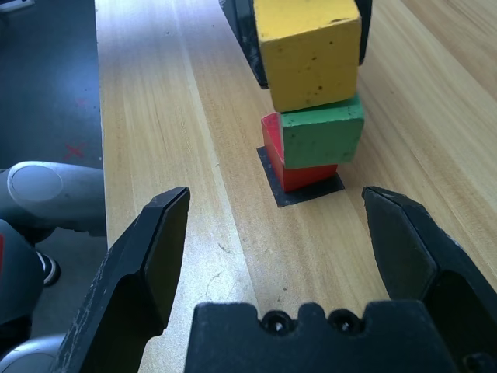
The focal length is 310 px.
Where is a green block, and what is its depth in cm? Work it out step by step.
Position in the image: (320, 135)
Edges: (282, 136), (363, 127)
Size in pixels = sqrt((363 - 282)**2 + (136 - 127)**2) = 81 px
Physical size ~ 3.8 cm
Depth = focal length * physical size / size in pixels = 310 * 3.8 / 81 = 14.5 cm
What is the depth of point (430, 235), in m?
0.082
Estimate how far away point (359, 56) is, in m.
0.128
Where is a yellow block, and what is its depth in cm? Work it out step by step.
Position in the image: (309, 38)
Edges: (262, 55), (358, 55)
Size in pixels = 358 - 262 = 96 px
Physical size ~ 3.8 cm
Depth = focal length * physical size / size in pixels = 310 * 3.8 / 96 = 12.3 cm
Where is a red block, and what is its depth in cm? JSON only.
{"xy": [293, 179], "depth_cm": 19.7}
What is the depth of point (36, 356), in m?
0.296
